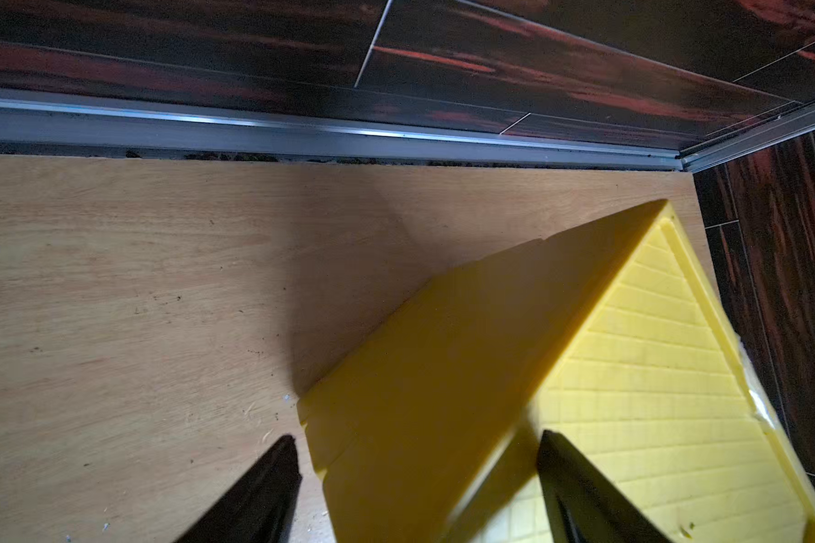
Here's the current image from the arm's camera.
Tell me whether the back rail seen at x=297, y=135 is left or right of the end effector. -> Left
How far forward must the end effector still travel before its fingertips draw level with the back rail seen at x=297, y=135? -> 279 mm
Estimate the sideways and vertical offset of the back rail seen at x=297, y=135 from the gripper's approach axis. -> Left by 119 mm, then up by 65 mm
